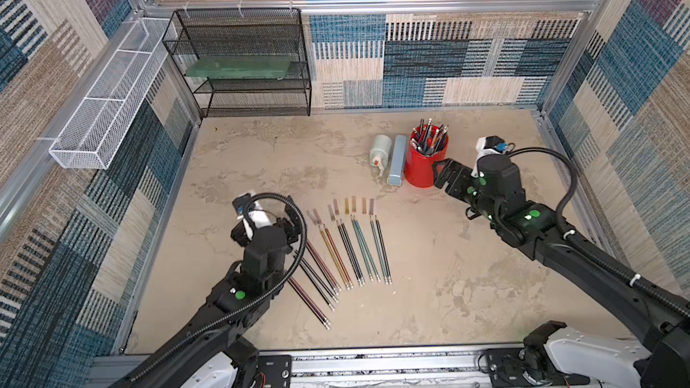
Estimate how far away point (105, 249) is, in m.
0.817
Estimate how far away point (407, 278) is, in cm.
87.8
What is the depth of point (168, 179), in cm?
109.2
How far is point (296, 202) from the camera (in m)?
1.016
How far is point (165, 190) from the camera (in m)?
1.075
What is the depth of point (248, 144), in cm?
116.2
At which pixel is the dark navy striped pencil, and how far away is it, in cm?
(361, 282), 87.0 cm
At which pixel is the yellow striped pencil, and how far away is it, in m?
(347, 285), 0.862 m
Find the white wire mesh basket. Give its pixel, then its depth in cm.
(90, 139), 71.3 cm
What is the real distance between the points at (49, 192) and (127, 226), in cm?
24.4
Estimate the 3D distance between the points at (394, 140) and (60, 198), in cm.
77.8
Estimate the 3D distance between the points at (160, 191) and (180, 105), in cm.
29.0
